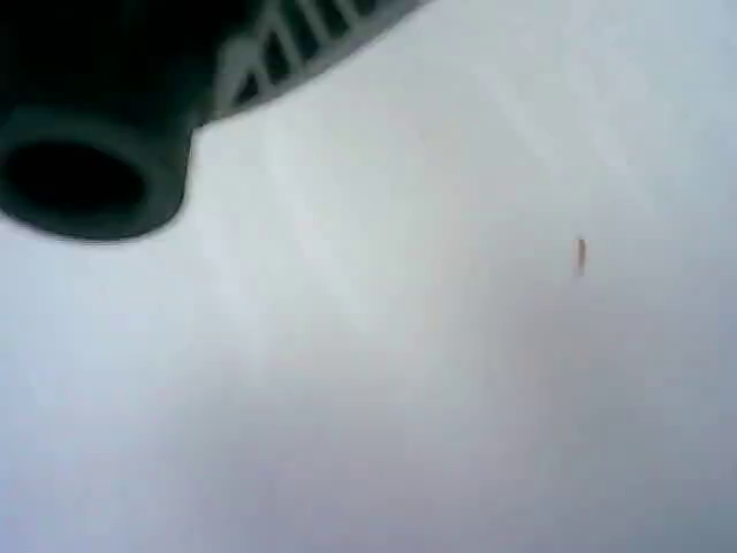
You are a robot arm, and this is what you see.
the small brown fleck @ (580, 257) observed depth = 19.1 cm
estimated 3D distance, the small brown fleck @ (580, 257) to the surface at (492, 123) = 5.9 cm
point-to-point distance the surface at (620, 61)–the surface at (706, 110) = 3.3 cm
